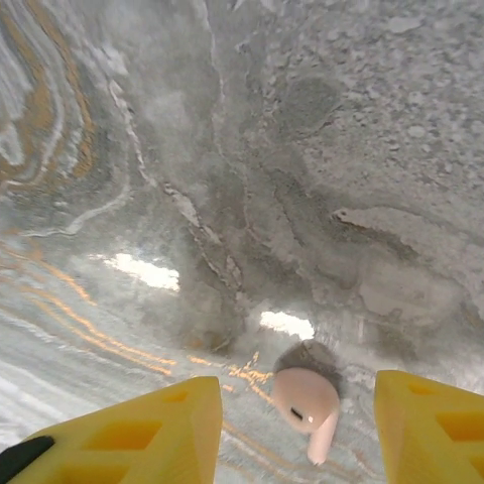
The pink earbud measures 1.5 cm across.
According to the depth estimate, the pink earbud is 10.2 cm from the camera.
